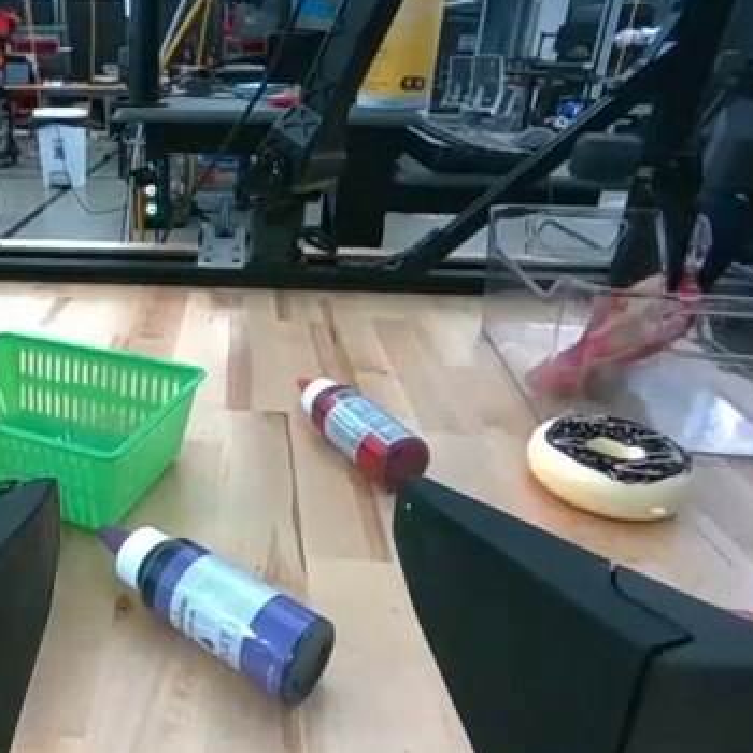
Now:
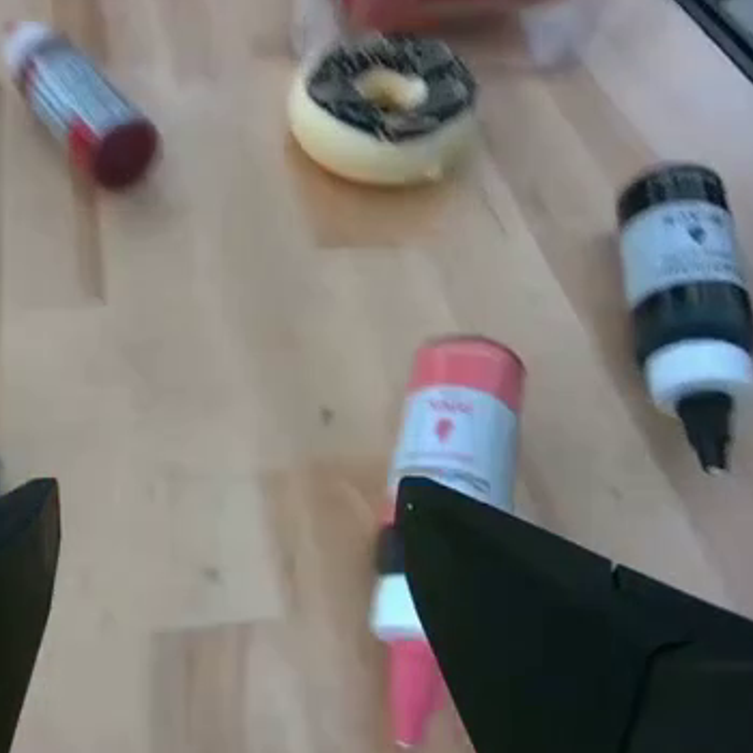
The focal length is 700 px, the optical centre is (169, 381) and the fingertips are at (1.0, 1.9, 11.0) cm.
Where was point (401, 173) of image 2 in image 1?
[632, 506]
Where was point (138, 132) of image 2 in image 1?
[417, 448]
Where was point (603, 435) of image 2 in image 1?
out of view
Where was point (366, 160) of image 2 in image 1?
[603, 491]
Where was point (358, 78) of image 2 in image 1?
[585, 438]
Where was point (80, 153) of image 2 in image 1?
[368, 458]
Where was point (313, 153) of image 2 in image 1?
[551, 485]
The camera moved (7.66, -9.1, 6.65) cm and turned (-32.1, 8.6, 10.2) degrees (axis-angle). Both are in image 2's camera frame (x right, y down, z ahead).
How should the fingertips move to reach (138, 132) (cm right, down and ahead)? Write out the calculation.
In image 1: (417, 448)
Lens distortion: small
Corrected for the turn = (417, 448) rotated by (32.1, -8.6, -10.2) degrees = (296, -5)
Shift in x = 296 − 138 = 158 px
Pixels from centre = 296 − 169 = 127 px
Depth = (focal length × move right − pixels from centre × move ahead) ÷ shift = (700 × 7.66 − 127 × 6.65) ÷ 158 = (5362 − 844.55) ÷ 158 = 4517.45 ÷ 158 = 28.6 cm
Right of the camera = (x − centre x) × depth ÷ focal length = (138 − 169) × 28.6 ÷ 700 = -1.3 cm
Down from the camera = (y − centre y) × depth ÷ focal length = (132 − 381) × 28.6 ÷ 700 = -10.2 cm
From the fingertips = (right, down, depth) − fingertips = (-1.3, -10.2, 28.6) − (1.0, 1.9, 11.0) = (-2.3, -12.1, 17.6) cm
Between the fingers? no
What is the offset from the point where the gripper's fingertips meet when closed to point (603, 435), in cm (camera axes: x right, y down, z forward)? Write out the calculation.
In image 1: out of view, so can't triangulate
Estimated depth ≈ 23.4 cm
Right of the camera ≈ 14.7 cm
Down from the camera ≈ 1.8 cm
From the fingertips = (right, down, depth) − fingertips = (14.7, 1.8, 23.4) − (1.0, 1.9, 11.0) = (13.7, -0.1, 12.4) cm
Between the fingers? no
